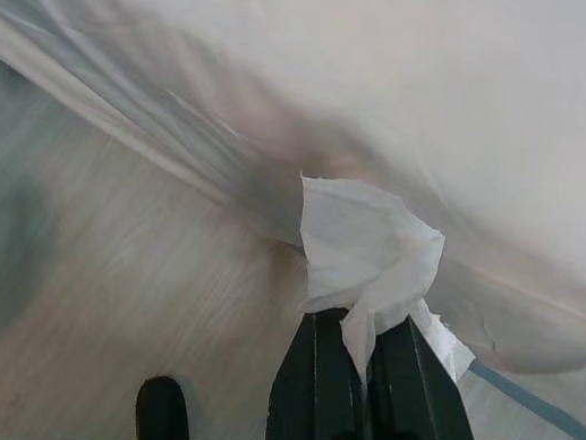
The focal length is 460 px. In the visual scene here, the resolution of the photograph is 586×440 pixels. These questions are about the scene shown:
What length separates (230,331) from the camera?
2.173 feet

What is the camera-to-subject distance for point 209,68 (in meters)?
0.23

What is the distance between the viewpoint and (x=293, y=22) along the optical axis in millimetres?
218

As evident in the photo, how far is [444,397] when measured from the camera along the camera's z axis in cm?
6.9

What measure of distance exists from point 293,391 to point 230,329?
0.61 metres

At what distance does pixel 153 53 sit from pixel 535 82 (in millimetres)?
186

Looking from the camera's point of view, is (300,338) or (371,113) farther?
(371,113)

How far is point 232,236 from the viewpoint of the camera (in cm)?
68.7

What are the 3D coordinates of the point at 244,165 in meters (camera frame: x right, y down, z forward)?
(-0.028, -0.032, 0.268)

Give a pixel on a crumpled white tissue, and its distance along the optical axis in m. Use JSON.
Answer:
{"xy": [368, 254], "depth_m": 0.089}

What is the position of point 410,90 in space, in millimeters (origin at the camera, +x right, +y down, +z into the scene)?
(54, -59, 208)

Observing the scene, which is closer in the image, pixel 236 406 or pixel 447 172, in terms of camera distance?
pixel 447 172

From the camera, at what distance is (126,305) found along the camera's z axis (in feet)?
2.24

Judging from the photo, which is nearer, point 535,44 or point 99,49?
point 535,44

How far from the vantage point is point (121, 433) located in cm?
65.3

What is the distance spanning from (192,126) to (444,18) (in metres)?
0.15

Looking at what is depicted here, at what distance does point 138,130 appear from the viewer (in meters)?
0.34

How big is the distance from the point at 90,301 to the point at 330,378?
2.290ft
